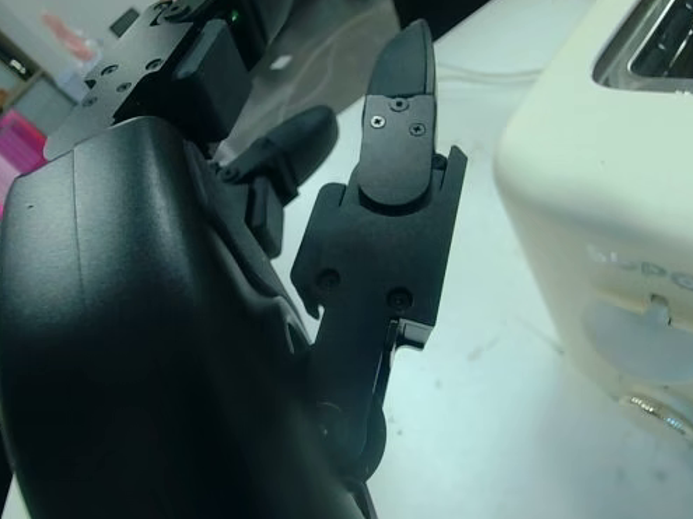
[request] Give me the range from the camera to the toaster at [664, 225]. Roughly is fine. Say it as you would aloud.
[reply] Ten centimetres
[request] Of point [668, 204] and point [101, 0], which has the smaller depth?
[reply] Point [668, 204]
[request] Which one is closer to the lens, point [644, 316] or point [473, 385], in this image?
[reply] Point [644, 316]
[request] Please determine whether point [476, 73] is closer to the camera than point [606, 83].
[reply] Nope
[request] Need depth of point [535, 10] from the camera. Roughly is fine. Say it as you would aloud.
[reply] Forty-two centimetres
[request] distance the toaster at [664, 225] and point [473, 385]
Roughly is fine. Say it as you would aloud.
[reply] Seventeen centimetres
